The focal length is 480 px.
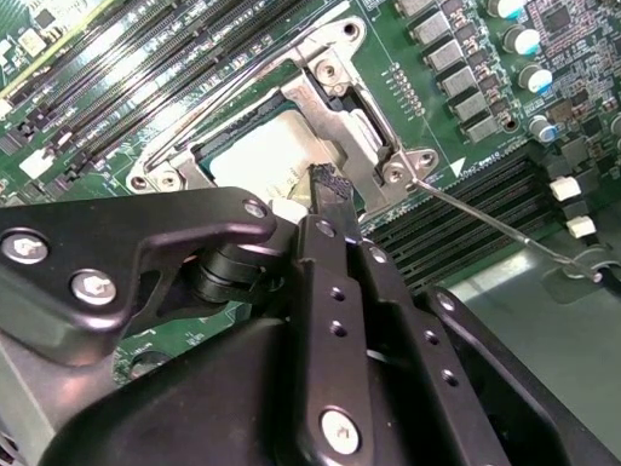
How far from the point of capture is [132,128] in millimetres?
165

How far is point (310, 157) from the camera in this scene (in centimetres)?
17.1

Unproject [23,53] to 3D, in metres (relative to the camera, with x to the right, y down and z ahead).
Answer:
(-0.094, -0.059, 0.150)

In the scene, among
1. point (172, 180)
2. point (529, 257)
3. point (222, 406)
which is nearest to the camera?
point (222, 406)

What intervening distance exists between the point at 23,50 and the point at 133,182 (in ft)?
0.185

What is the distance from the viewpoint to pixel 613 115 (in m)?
0.181

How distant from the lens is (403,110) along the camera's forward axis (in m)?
0.172

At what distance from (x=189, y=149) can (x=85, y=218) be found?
8.8 cm

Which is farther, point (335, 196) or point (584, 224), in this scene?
point (584, 224)

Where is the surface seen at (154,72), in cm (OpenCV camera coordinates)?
(-5.2, -5.3, 15.5)

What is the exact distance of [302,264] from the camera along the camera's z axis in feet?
0.340

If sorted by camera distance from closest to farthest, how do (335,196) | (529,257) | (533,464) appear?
1. (533,464)
2. (335,196)
3. (529,257)

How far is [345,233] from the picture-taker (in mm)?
128

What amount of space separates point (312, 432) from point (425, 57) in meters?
0.134

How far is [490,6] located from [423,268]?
10.4 cm

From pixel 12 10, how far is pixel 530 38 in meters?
0.164

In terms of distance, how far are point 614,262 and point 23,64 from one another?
0.222m

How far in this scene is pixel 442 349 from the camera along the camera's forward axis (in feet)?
0.318

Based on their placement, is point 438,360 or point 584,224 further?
point 584,224

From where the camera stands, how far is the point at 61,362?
0.068m

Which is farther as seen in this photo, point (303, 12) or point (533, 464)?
point (303, 12)

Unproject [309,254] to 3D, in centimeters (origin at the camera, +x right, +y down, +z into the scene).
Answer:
(0.0, 0.5, 10.7)

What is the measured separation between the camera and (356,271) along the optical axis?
0.390ft
